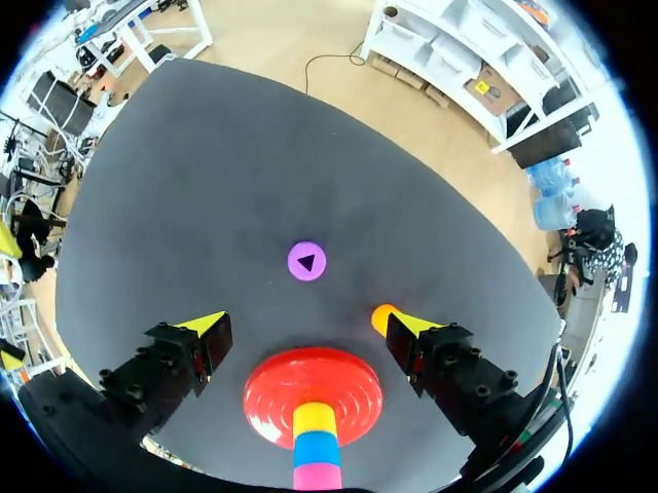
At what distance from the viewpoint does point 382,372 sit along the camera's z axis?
0.22m

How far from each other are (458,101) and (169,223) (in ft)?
4.76

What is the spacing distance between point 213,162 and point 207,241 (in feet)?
0.31

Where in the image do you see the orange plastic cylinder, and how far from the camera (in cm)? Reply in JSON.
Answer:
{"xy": [380, 317], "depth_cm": 21.2}

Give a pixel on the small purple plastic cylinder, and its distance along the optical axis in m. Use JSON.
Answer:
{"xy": [306, 261], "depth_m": 0.175}

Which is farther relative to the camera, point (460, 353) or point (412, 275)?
point (412, 275)

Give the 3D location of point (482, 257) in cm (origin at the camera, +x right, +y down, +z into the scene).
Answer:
(23.3, 2.5, 23.9)

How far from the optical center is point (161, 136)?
222 millimetres

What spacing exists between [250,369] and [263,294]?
3.83 inches

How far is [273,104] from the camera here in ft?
0.77

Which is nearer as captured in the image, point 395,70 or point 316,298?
point 316,298

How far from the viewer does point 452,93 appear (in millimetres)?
870

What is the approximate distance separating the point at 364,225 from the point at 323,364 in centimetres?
15.5

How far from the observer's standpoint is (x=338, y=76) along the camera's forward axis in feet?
3.35

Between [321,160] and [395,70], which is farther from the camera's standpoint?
[395,70]

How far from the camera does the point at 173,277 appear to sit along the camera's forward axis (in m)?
0.21

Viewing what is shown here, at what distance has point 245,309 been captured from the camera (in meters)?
0.22

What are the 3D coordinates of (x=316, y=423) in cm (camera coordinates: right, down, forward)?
(0.0, 18.7, 16.2)

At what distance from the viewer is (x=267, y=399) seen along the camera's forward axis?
0.627 feet
